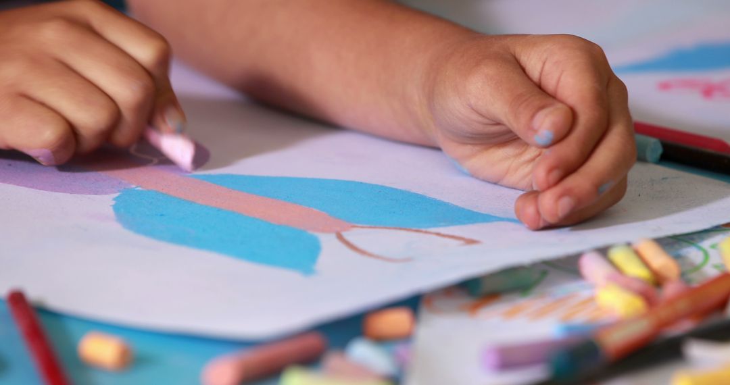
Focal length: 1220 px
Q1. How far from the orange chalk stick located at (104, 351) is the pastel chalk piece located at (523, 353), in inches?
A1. Best guess: 5.2 inches.

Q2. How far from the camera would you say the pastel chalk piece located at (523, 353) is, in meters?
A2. I'd estimate 0.375 meters.

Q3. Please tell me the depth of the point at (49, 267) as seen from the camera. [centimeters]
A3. 44.3 centimeters from the camera.

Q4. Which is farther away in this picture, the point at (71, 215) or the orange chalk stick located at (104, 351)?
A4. The point at (71, 215), by depth.

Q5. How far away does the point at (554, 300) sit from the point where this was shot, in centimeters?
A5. Somewhere near 43.0 centimeters.

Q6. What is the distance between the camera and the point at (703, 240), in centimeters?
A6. Maybe 48.3 centimeters.

